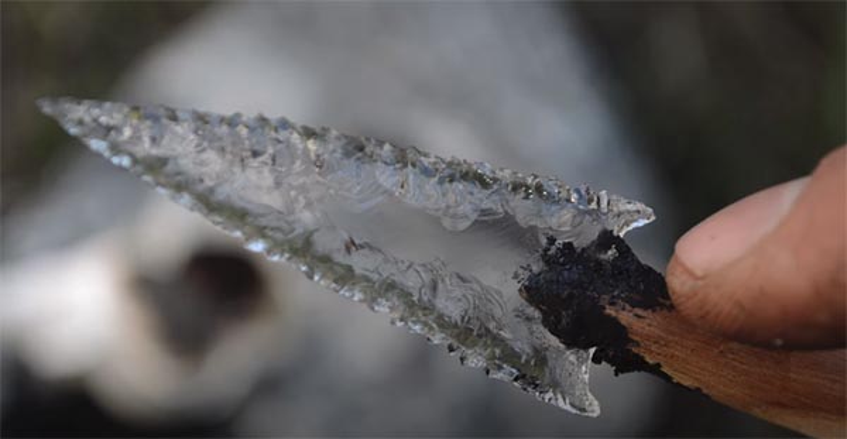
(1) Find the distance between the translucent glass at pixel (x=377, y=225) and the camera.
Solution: 15.1 cm.
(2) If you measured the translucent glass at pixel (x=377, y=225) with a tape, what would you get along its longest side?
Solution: Best guess, 5.7 cm.
